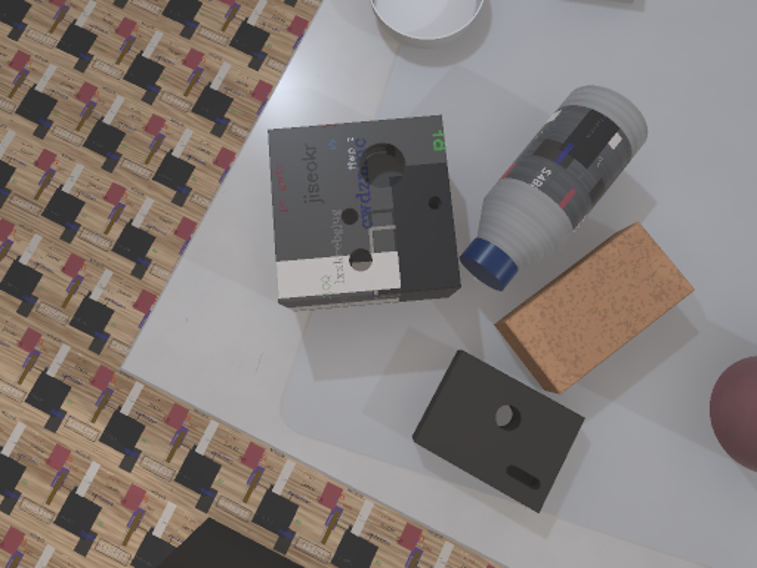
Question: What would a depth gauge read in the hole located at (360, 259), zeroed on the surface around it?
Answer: 2.1 cm

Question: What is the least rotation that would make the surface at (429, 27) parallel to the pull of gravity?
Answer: 90°

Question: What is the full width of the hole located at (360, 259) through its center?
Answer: 1.2 cm

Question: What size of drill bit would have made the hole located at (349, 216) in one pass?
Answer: 0.9 cm

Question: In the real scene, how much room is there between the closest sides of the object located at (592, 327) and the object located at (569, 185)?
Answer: 1.3 cm

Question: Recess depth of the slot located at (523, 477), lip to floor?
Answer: 1.2 cm

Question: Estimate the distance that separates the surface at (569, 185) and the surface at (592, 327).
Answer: 7.7 cm

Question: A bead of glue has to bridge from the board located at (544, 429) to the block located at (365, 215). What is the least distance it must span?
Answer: 3.1 cm

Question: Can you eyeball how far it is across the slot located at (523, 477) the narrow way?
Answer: 0.6 cm

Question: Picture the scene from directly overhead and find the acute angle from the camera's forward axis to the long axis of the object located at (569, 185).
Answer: 41°

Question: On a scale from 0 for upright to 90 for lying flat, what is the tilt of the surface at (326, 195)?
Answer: 90°

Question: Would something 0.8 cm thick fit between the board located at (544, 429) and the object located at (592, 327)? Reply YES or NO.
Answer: NO

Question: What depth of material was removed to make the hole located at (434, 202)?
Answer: 1.3 cm

